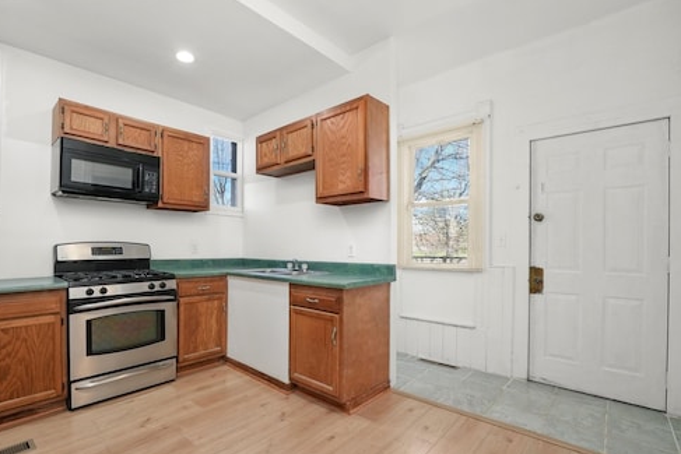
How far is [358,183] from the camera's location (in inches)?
110

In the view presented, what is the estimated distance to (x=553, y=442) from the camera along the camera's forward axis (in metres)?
2.16

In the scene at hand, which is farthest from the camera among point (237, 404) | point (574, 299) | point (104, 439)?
point (574, 299)

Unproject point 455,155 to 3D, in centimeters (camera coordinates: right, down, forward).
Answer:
(110, -70, 361)

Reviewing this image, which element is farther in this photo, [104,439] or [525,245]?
[525,245]

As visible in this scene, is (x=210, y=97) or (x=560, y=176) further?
(x=210, y=97)

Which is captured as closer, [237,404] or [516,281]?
[237,404]

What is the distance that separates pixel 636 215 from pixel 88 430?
4.15 m

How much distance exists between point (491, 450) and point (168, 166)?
3.43 meters

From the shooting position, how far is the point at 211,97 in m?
3.71

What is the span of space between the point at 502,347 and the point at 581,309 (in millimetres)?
684

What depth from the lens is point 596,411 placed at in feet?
8.58

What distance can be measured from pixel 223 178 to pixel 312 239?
1.55 meters

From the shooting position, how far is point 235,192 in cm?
429

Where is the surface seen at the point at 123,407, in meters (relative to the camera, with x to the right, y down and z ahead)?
(-1.63, 1.35, 2.31)

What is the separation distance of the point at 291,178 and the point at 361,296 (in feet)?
5.73

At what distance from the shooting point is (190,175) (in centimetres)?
341

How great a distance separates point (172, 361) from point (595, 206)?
3.72 meters

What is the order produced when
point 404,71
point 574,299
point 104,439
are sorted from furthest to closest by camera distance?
point 404,71 → point 574,299 → point 104,439

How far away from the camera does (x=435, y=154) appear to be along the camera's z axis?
12.3 ft

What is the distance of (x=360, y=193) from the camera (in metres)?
2.80

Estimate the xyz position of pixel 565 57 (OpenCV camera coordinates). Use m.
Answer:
(1.79, -1.36, 3.09)

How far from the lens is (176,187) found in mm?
3287
